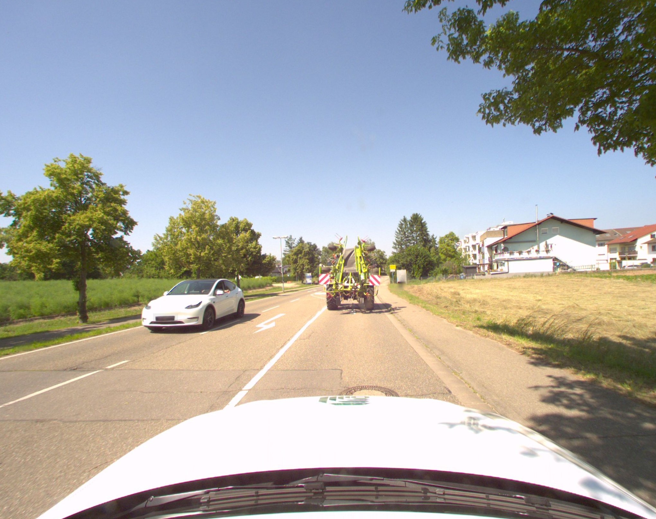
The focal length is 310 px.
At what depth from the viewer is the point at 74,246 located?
16814mm

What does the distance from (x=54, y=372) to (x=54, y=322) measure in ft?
60.2

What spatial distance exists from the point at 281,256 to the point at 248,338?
27.6 meters

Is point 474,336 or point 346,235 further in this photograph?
point 346,235

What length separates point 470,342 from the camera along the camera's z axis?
6.60m

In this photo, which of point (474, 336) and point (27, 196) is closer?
point (474, 336)

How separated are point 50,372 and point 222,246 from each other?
2324cm

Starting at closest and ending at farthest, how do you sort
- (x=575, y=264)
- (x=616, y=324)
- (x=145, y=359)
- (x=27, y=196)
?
(x=145, y=359) < (x=616, y=324) < (x=27, y=196) < (x=575, y=264)

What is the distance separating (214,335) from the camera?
892 cm

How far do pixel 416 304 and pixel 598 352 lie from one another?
10.00m

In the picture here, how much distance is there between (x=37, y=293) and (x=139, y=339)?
28434 mm

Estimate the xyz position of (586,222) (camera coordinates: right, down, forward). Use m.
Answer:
(40.23, -5.67, 47.14)

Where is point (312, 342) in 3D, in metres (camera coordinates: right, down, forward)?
(-0.38, 2.01, 7.52)

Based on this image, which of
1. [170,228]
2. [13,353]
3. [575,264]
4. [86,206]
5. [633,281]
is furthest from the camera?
[575,264]

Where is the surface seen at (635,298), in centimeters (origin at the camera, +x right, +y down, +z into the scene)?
(2217, 273, 2138)

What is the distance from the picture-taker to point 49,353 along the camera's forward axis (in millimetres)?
7027

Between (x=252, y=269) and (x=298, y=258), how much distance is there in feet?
124

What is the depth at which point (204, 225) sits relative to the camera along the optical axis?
24.9m

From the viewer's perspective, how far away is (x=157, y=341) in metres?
8.28

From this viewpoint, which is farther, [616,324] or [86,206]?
[86,206]

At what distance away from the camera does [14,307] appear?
64.1 feet

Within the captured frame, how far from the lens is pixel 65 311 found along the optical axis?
22432mm

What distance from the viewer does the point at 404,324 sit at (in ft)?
32.7
